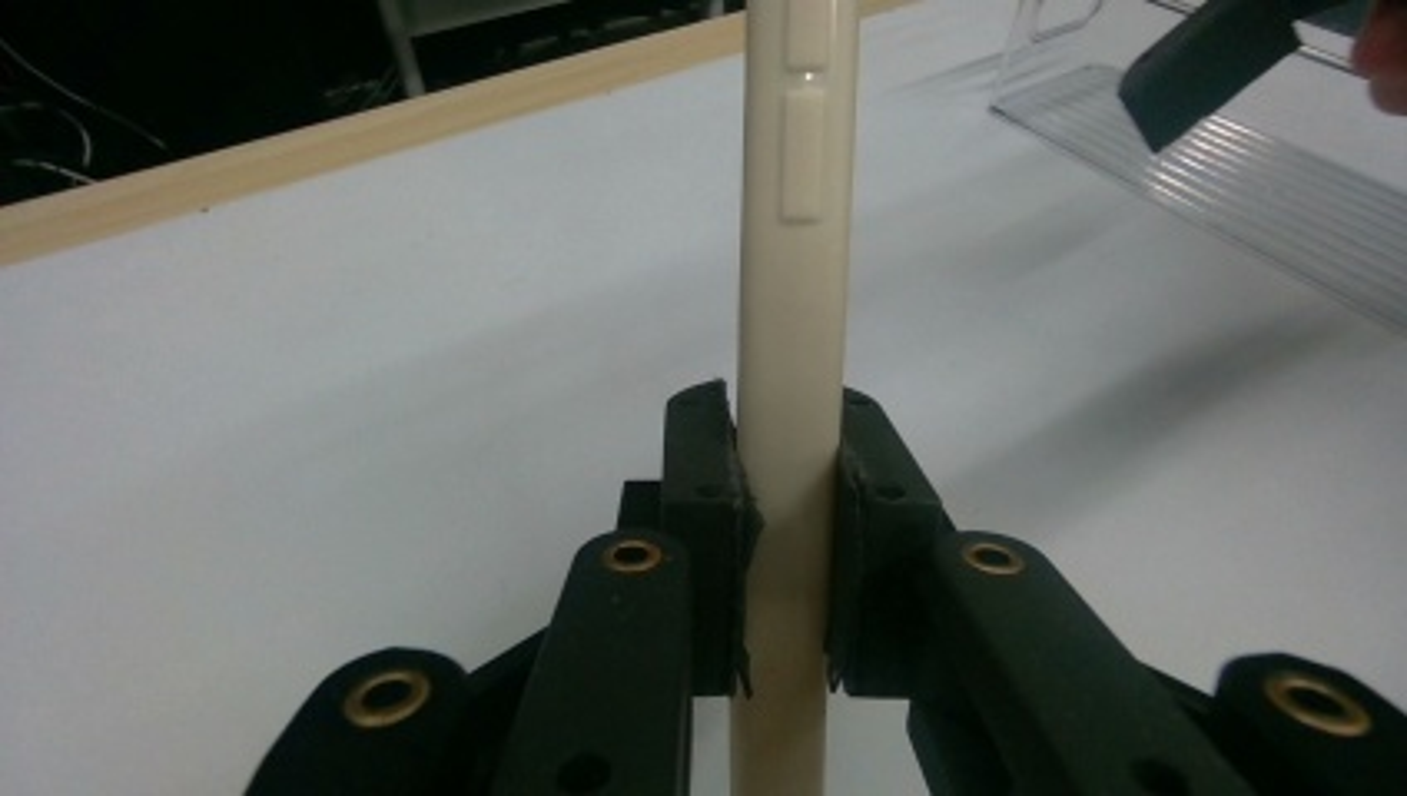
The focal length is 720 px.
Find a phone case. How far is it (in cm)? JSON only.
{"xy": [794, 333], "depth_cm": 8.2}
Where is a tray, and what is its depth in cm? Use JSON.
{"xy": [1262, 184], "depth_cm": 32.1}
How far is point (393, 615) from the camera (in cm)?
19.2
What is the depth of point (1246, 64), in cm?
18.1
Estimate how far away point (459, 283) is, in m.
0.280
